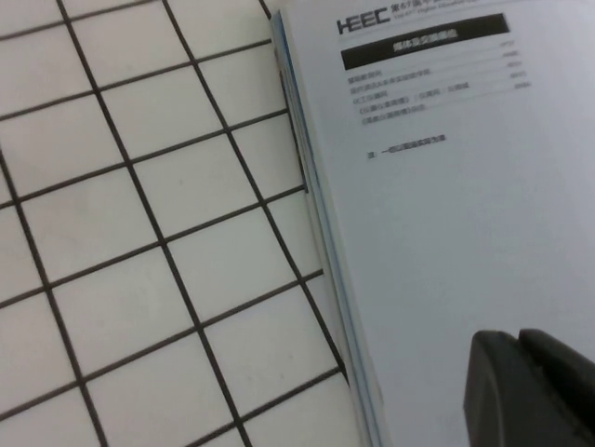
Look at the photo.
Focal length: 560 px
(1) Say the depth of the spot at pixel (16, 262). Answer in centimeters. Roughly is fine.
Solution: Its depth is about 28 centimeters.
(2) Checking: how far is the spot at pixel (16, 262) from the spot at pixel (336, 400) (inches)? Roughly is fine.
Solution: Just about 7 inches.
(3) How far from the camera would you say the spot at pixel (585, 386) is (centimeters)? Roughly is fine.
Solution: The depth is 9 centimeters.
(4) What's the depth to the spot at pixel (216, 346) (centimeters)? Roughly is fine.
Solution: Roughly 28 centimeters.
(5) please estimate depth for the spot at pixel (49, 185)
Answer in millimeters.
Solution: Its depth is about 293 millimeters.
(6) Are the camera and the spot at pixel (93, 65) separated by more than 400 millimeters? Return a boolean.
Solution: false
